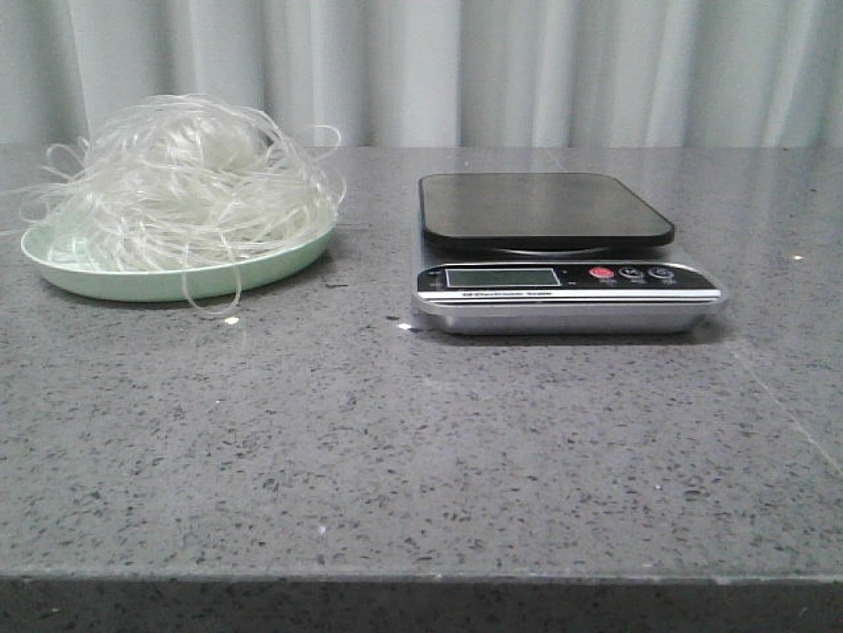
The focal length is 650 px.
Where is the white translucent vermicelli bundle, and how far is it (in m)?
(179, 182), 0.343 m
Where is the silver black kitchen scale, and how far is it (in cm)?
(516, 253), 34.7 cm
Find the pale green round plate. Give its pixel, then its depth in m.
(96, 260), 0.356 m
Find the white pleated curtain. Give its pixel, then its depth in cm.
(389, 74), 80.4 cm
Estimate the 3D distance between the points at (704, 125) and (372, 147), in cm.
41.9
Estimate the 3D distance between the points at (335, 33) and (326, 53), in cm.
2.4
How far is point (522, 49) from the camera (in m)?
0.778
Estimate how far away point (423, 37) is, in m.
0.726
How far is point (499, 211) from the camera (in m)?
0.850
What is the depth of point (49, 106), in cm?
79.8
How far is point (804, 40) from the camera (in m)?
0.713
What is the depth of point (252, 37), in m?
0.747
